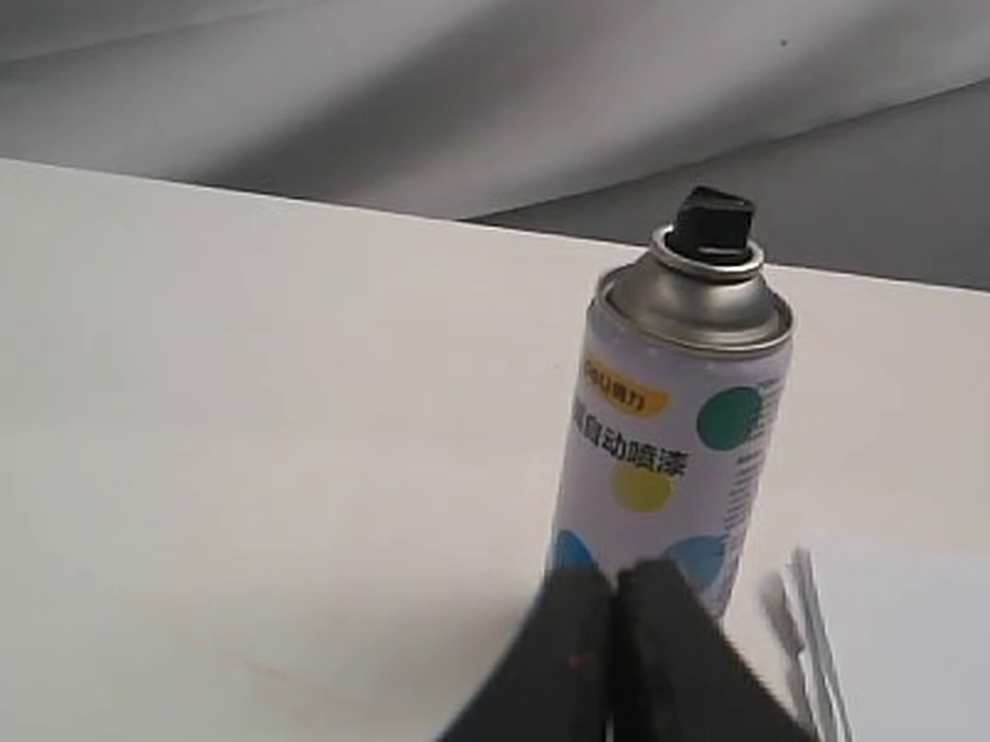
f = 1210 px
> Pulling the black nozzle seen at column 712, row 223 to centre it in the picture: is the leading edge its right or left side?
Left.
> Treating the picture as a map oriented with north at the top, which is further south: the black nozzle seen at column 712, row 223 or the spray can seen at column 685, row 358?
The spray can.
